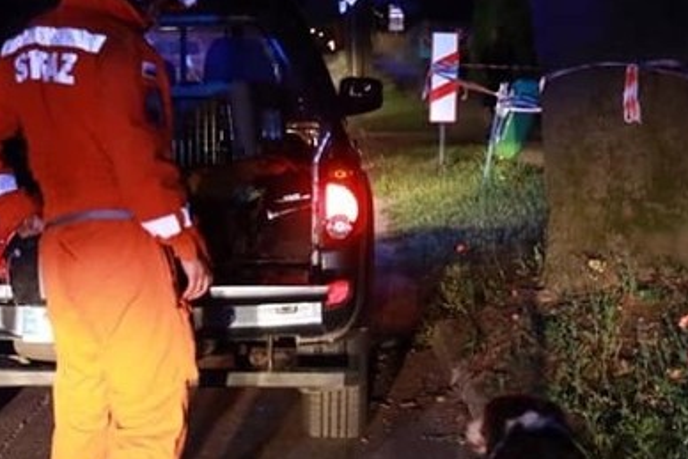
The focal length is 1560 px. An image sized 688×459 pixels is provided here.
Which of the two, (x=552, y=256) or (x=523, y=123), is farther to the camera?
(x=523, y=123)

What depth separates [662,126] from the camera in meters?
7.87

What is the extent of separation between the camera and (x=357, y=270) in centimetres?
587

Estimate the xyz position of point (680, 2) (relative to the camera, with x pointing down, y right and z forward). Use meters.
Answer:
(-1.15, 1.70, 8.15)

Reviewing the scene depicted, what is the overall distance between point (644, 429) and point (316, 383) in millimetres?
1240

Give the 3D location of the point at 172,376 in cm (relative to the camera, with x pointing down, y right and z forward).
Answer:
(42, -49, 443)

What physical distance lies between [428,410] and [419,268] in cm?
292

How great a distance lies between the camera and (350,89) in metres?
6.81

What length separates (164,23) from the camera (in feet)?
24.8

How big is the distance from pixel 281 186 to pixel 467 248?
138 inches

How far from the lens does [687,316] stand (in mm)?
6368

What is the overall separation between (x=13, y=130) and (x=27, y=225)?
0.95 feet

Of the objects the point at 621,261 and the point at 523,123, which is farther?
the point at 523,123

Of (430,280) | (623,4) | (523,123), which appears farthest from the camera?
(523,123)

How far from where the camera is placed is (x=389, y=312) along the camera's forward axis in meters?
9.08

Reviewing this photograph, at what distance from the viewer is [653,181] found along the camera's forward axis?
784cm

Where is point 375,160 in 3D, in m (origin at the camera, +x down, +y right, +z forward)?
(-0.81, 0.36, 18.56)

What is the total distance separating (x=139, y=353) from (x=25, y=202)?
23.7 inches

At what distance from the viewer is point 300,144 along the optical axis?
684cm

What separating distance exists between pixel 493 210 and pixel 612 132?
12.7 ft

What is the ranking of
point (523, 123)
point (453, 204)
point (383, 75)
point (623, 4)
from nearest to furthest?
point (623, 4) < point (453, 204) < point (523, 123) < point (383, 75)

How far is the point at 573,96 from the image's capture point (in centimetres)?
800

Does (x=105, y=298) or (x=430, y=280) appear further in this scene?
(x=430, y=280)
